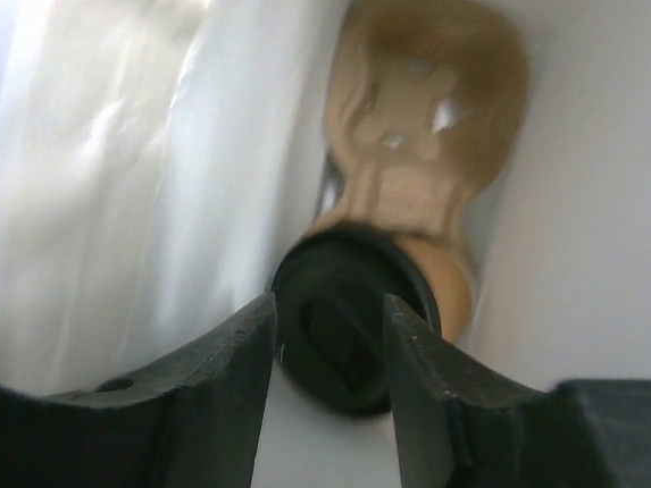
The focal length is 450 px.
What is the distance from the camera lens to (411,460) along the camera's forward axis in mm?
93

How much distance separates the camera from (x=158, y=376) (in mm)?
81

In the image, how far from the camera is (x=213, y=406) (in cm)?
8.6

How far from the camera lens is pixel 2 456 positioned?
40 millimetres

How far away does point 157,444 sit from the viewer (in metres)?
0.062

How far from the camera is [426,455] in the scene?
0.076 meters

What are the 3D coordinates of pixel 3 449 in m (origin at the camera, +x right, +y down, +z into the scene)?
(-0.028, 0.018, 0.040)

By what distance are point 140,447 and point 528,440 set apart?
0.152ft

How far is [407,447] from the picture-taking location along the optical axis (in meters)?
0.098

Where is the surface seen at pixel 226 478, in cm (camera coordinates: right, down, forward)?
(-2.1, 5.1, 9.6)

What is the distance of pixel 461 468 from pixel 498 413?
0.061ft

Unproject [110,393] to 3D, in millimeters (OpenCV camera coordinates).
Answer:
(-34, 23, 70)

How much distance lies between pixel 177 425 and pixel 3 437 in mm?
32

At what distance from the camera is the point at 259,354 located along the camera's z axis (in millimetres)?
128

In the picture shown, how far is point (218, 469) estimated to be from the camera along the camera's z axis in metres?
0.090
